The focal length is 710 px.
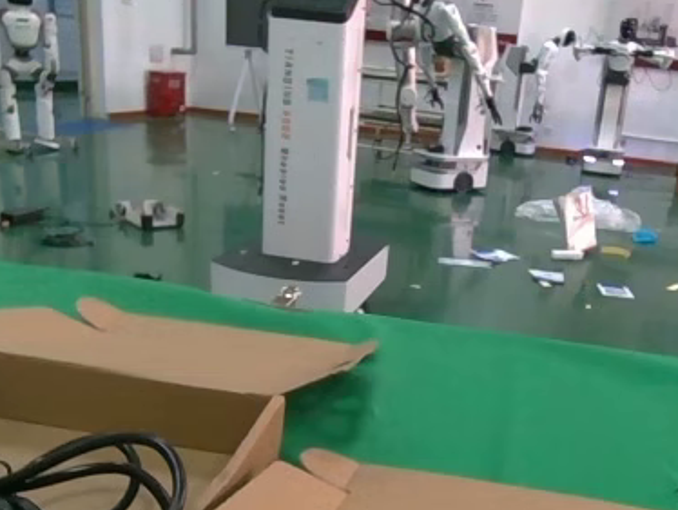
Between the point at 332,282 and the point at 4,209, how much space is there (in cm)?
265.2

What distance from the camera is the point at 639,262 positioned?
402.1 cm

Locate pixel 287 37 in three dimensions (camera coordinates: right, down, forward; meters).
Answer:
(-0.168, -0.738, 2.528)

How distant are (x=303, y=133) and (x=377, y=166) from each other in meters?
3.617

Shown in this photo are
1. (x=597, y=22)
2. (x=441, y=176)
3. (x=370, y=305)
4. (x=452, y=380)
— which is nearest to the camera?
(x=452, y=380)

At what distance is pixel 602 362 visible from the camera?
2.288ft

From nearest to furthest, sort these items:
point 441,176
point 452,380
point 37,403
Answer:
point 37,403 → point 452,380 → point 441,176

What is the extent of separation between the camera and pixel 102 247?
3.734 m

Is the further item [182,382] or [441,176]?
[441,176]

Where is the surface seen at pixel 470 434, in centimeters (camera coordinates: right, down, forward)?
(10.4, 14.3, 55.0)

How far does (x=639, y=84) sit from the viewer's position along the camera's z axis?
6375mm

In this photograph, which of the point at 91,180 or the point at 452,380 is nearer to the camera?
the point at 452,380

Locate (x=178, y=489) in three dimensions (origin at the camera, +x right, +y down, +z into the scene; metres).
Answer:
(-0.079, 0.117, 0.358)

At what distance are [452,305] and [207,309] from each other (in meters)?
2.471

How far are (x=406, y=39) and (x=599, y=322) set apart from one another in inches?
89.24

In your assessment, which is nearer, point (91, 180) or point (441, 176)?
point (91, 180)

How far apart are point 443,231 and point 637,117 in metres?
3.124

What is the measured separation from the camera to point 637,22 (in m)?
6.311

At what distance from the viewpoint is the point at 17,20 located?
5639mm

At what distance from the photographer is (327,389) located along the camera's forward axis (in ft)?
2.018

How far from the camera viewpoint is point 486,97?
18.326 ft

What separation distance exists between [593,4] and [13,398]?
22.423ft

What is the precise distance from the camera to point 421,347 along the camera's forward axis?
713mm
